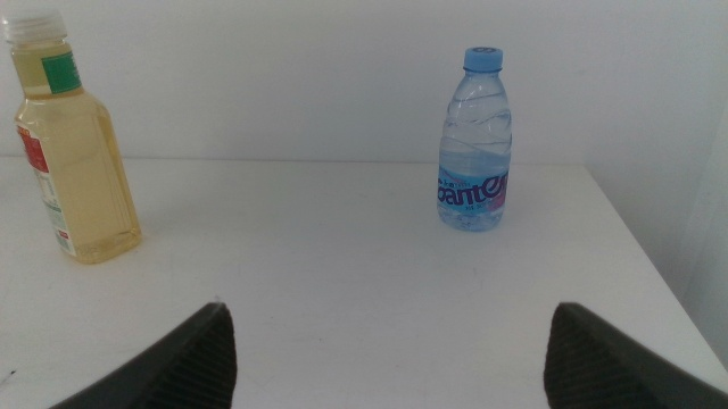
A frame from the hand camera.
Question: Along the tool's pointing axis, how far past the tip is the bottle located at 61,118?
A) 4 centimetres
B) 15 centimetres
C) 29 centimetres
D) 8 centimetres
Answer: C

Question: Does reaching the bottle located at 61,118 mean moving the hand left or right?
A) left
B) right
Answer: A

